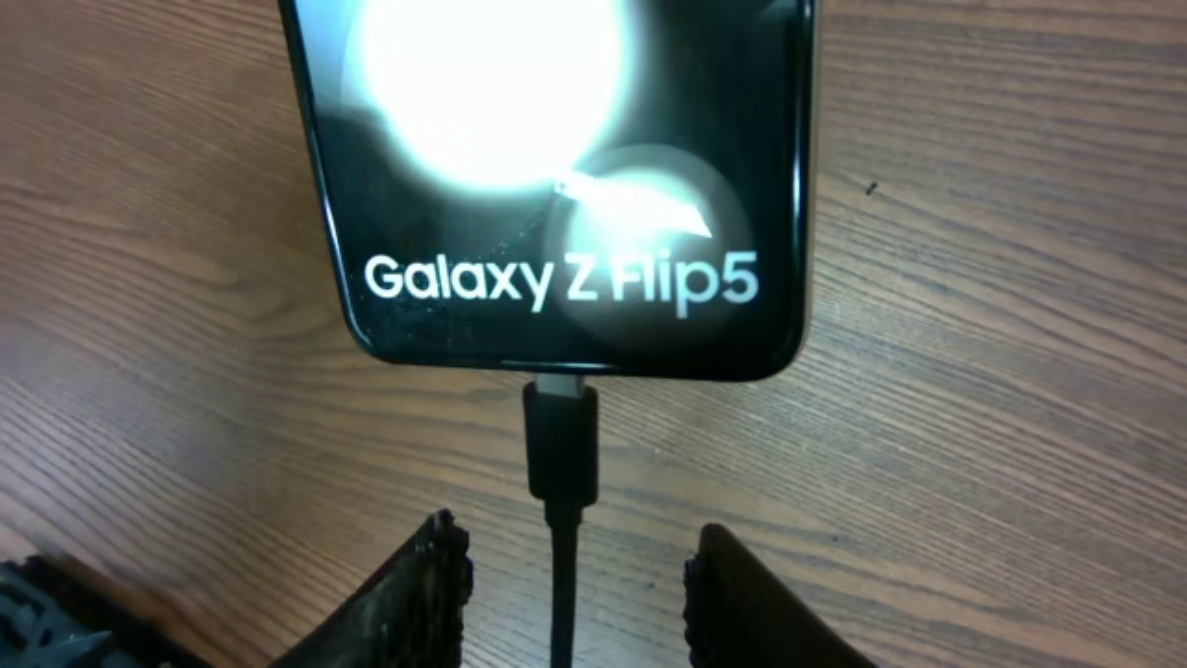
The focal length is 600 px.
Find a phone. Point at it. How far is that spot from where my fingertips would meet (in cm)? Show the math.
Where the fingertips would meet: at (587, 552), depth ≈ 9.5 cm
Phone: at (562, 145), depth ≈ 7.9 cm
Forward = object depth - fingertip depth = 7.9 - 9.5 = -1.6 cm
Right of the fingertips ≈ -0.3 cm
Down from the fingertips ≈ -5.9 cm
Straight-line distance = sqrt(forward^2 + right^2 + down^2) = sqrt((-1.6)^2 + (-0.3)^2 + (-5.9)^2) = 6.1 cm
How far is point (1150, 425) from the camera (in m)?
0.255
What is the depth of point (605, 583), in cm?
29.3
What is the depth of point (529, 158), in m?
0.081
